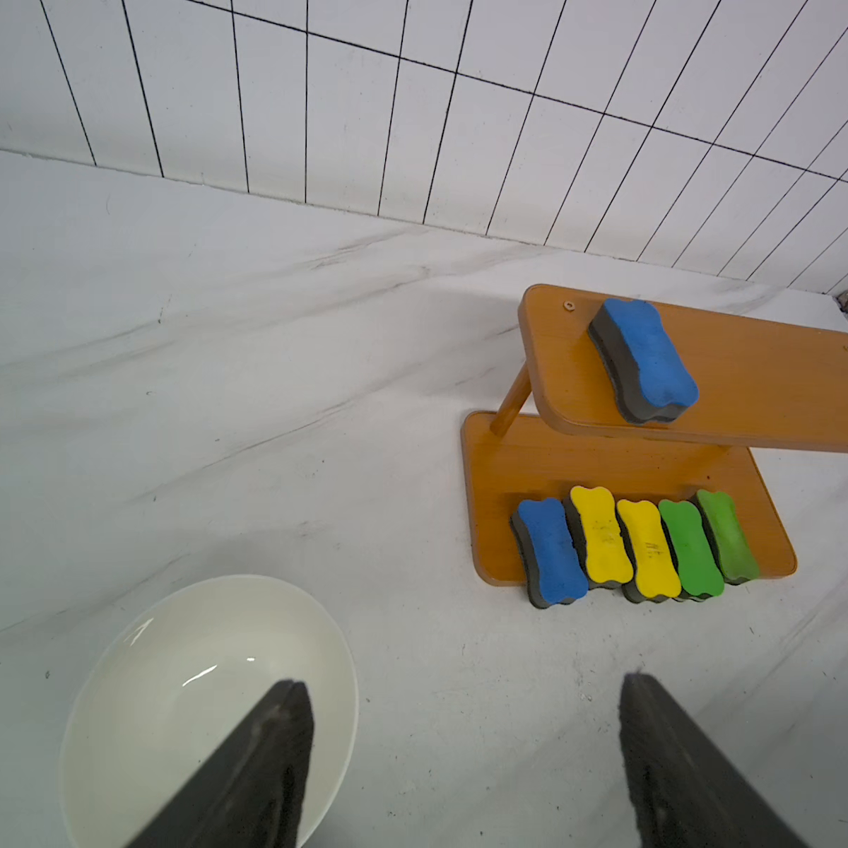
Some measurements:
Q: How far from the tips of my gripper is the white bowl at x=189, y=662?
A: The fingertips are 23.8 cm from the white bowl at x=189, y=662.
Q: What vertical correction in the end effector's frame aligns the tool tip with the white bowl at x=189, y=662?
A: In the gripper's frame, the vertical correction needed to align with the white bowl at x=189, y=662 is 14.4 cm down.
